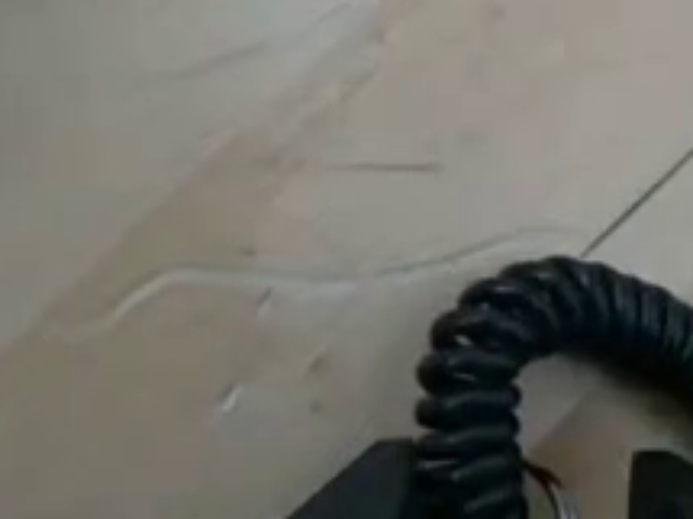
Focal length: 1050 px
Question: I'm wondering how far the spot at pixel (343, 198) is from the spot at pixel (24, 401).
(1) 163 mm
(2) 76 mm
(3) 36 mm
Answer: (3) 36 mm

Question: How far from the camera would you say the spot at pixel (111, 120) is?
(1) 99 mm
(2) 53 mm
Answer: (1) 99 mm

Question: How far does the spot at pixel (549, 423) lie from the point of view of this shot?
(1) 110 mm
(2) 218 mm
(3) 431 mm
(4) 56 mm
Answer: (1) 110 mm

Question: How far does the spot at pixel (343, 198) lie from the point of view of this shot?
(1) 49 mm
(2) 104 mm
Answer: (2) 104 mm

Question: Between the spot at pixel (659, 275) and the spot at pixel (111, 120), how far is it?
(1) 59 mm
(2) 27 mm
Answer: (1) 59 mm

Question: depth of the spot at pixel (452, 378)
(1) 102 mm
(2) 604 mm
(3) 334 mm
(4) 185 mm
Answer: (1) 102 mm

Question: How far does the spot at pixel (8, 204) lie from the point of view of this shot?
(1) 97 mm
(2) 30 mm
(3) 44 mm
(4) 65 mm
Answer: (1) 97 mm

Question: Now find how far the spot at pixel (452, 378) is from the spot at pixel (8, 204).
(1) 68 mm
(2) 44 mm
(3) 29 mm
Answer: (2) 44 mm

